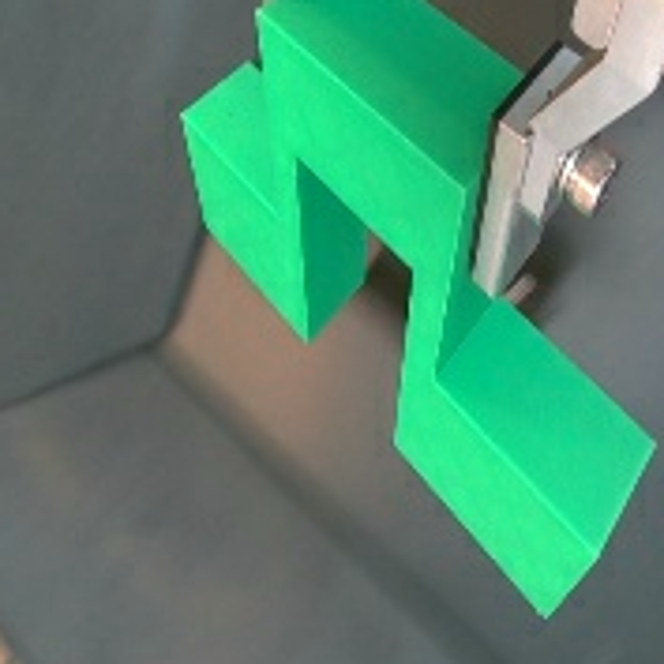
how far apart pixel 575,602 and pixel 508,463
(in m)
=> 0.331
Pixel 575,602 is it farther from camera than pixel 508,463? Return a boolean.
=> true
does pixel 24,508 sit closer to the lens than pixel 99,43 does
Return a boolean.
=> false
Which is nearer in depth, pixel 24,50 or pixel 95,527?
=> pixel 24,50
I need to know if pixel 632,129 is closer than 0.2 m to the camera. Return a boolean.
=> false
